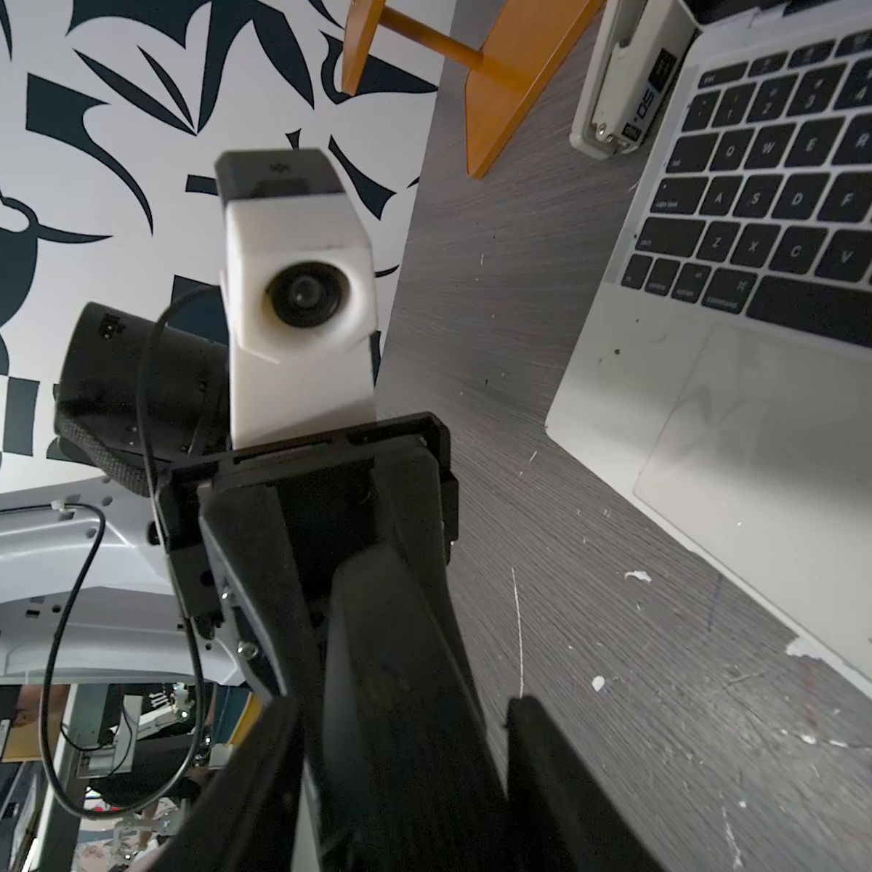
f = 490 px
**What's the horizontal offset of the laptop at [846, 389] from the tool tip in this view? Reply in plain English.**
Roughly 6.1 inches right.

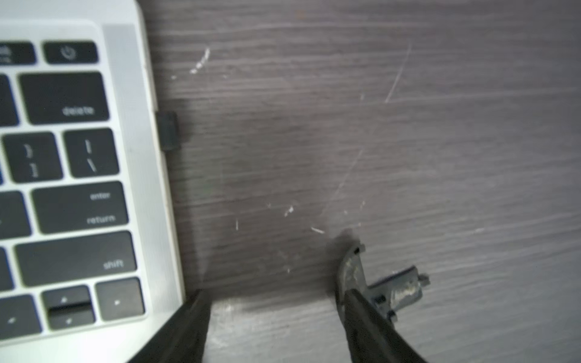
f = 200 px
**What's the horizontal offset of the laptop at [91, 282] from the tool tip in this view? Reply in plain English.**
Roughly 3.0 inches left.

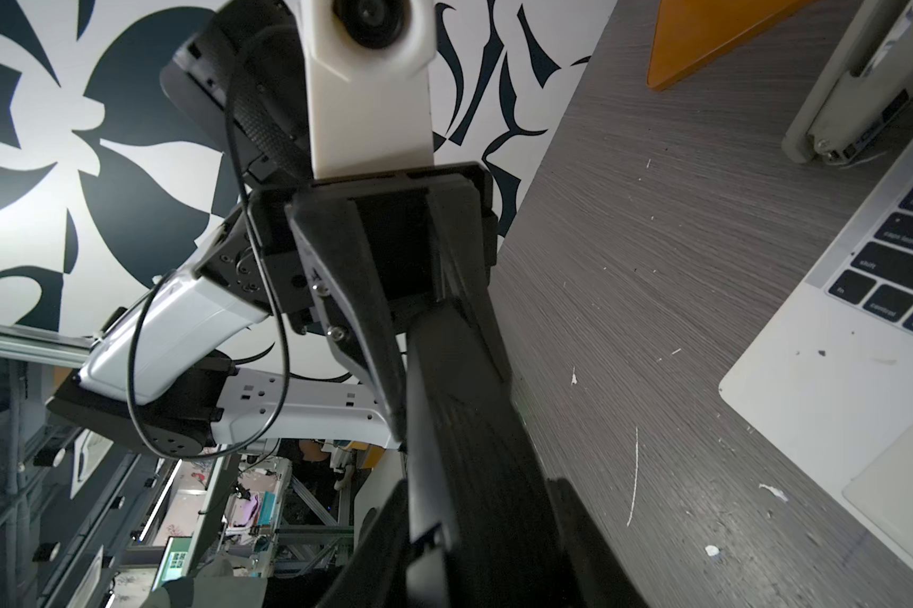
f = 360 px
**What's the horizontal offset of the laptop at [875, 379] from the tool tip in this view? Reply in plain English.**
Roughly 8.6 inches right.

